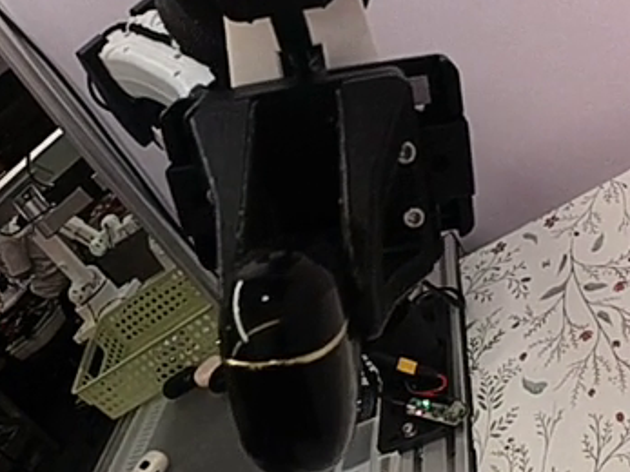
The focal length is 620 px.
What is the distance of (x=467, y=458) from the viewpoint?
43.8 cm

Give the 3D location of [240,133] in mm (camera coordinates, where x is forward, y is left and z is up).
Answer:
(169, 21, 28)

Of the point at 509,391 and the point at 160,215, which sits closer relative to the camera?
the point at 509,391

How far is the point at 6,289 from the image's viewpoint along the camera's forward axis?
3.408 metres

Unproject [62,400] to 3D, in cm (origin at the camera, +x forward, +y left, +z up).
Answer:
(351.0, 155.6, -100.5)

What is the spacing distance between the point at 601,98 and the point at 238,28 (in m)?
0.550

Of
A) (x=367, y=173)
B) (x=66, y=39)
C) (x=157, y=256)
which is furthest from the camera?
(x=157, y=256)

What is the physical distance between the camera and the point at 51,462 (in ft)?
10.133

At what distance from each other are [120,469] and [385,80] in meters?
0.755

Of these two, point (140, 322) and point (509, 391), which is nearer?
point (509, 391)

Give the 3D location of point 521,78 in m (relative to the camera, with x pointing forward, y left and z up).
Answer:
(0.629, -0.223, 0.170)

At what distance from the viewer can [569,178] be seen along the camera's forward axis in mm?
673

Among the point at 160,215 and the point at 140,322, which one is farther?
the point at 140,322

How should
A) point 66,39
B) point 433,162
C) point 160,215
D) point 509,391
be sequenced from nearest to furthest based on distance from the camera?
point 433,162 < point 509,391 < point 66,39 < point 160,215

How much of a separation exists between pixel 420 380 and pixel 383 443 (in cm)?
6.2

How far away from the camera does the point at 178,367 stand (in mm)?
876

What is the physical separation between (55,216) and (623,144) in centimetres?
78.4

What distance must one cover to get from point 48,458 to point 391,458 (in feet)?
10.732

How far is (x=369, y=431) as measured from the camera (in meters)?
0.535

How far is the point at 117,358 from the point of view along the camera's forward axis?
1.032 metres

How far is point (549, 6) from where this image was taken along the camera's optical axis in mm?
588

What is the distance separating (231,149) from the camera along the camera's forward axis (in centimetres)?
16.5

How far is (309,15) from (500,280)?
1.503ft
